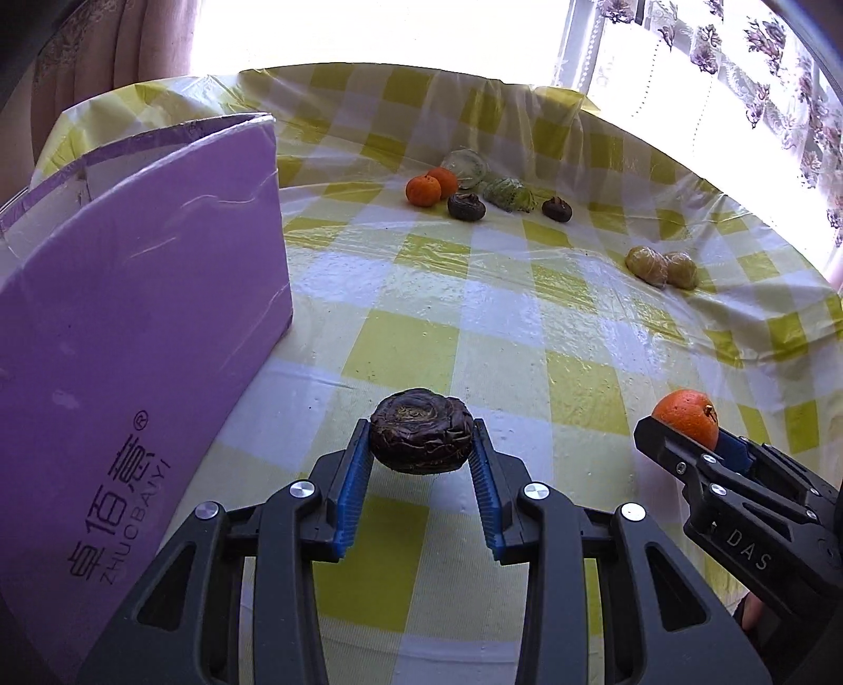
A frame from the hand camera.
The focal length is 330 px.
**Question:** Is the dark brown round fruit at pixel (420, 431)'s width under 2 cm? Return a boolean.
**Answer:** False

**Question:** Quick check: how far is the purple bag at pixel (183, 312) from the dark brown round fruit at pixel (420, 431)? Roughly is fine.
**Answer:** 9 cm.

